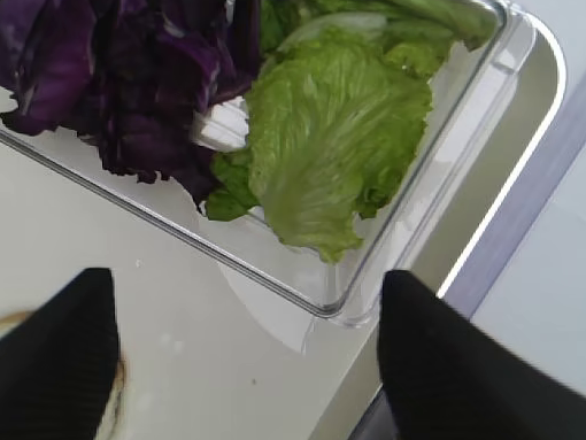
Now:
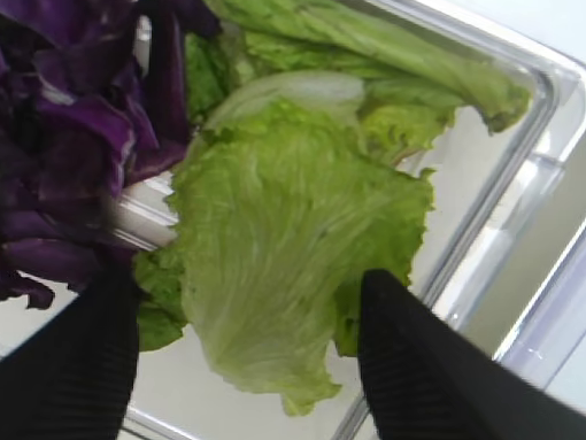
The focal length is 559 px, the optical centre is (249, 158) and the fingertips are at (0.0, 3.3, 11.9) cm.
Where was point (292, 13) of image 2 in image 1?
out of view
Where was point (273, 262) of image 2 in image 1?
[320, 138]
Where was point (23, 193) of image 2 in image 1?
[141, 100]
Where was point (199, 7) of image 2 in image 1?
out of view
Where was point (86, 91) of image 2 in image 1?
[193, 28]
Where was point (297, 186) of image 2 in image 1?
[339, 86]
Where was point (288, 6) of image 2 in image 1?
out of view
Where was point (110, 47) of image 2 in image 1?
out of view
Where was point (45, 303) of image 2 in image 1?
[150, 180]
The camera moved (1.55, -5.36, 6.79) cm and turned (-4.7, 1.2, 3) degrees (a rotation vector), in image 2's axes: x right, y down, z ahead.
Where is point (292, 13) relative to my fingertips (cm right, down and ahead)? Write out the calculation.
In image 1: out of view, so can't triangulate
Estimated depth: about 13.8 cm
Right of the camera = (x - centre x) * depth / focal length = (292 - 249) * 13.8 / 559 = 1.1 cm
Down from the camera = (y - centre y) * depth / focal length = (13 - 158) * 13.8 / 559 = -3.6 cm
From the fingertips = (right, down, depth) - fingertips = (1.1, -3.6, 13.8) - (0.0, 3.3, 11.9) = (1.1, -6.9, 1.9) cm
Is that point where the fingertips would close? no
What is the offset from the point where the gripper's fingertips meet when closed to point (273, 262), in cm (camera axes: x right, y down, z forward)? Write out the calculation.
In image 1: (320, 138)
Lens distortion: small
Corrected for the turn = (320, 138) rotated by (4.7, -1.2, -3) degrees = (306, 89)
Disparity in y = 89 - 262 = -173 px
Pixels from centre = 89 - 158 = -69 px
Depth = (focal length * move down - pixels from centre * move ahead) / disparity = (559 * (-5.36) - (-69) * 6.79) / (-173) = (-2996.24 - (-468.51)) / (-173) = -2527.73 / (-173) = 14.6 cm
Right of the camera = (x - centre x) * depth / focal length = (273 - 249) * 14.6 / 559 = 0.6 cm
Down from the camera = (y - centre y) * depth / focal length = (262 - 158) * 14.6 / 559 = 2.7 cm
From the fingertips = (right, down, depth) - fingertips = (0.6, 2.7, 14.6) - (0.0, 3.3, 11.9) = (0.6, -0.6, 2.7) cm
Is that point where the fingertips would close? no
